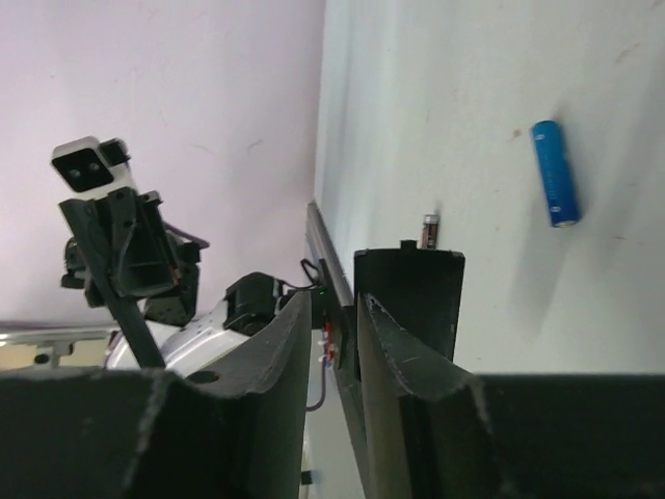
**Question:** Relative to the bright blue cylindrical battery at x=546, y=132, is steering to the right a move toward or away from it?
**Answer:** Toward

**Question:** To slide the bright blue cylindrical battery at x=546, y=132 away from the dark battery at x=430, y=222, which way should I push it, left or right, from the camera's view?
**Answer:** Right

